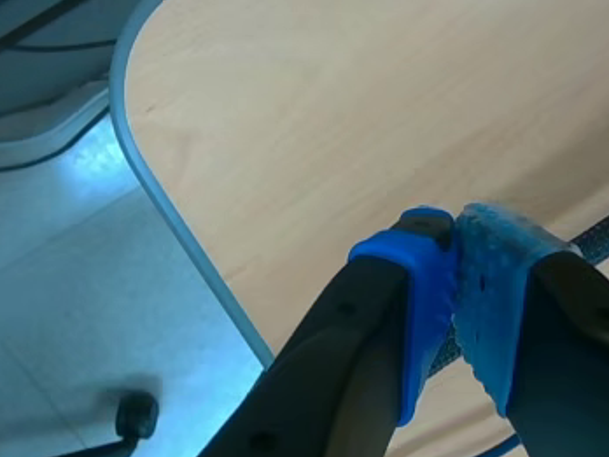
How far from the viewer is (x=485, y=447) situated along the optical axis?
0.312 metres

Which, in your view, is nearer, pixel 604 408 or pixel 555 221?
pixel 604 408

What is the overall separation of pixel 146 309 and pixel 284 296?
81.2cm

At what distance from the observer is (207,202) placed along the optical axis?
290 mm

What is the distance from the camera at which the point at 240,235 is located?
293 millimetres

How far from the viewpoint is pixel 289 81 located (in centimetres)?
27.3

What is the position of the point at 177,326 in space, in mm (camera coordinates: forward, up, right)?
(1076, -148, -188)

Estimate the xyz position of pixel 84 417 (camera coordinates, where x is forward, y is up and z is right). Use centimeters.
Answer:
(113.1, -29.5, -33.9)

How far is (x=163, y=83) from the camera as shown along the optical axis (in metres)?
0.278

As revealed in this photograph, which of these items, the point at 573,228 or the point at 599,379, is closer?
the point at 599,379

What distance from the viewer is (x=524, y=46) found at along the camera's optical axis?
0.261 meters

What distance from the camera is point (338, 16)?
0.868ft

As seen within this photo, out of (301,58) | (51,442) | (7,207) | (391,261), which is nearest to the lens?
(391,261)

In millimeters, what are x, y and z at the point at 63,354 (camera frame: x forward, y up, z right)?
(1106, -192, -363)

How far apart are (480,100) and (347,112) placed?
5.3 centimetres

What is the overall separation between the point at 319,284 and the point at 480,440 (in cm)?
10.6

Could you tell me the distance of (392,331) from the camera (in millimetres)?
95

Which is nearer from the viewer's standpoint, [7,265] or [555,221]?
[555,221]

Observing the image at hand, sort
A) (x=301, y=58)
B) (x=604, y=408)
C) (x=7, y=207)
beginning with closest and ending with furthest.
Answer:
(x=604, y=408) < (x=301, y=58) < (x=7, y=207)

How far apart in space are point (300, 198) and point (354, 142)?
32mm

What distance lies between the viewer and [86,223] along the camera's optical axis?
104.8 centimetres

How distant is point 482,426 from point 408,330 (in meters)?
0.228
